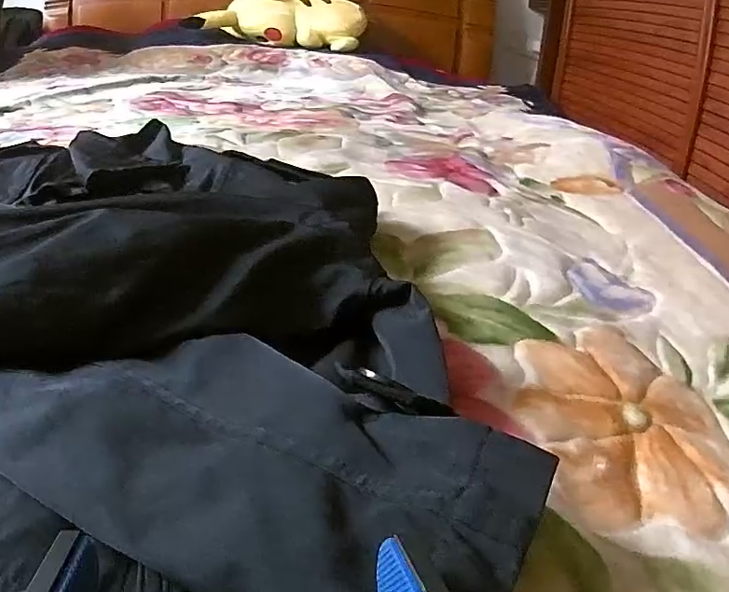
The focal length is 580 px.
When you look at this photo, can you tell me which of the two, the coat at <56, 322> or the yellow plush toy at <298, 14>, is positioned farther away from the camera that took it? The yellow plush toy.
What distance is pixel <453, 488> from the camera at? 14.6 cm.
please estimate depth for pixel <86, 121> 75.0 cm.
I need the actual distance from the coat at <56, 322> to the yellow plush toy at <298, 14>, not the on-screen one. 149.0 cm.
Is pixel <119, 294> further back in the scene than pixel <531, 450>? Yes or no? Yes.
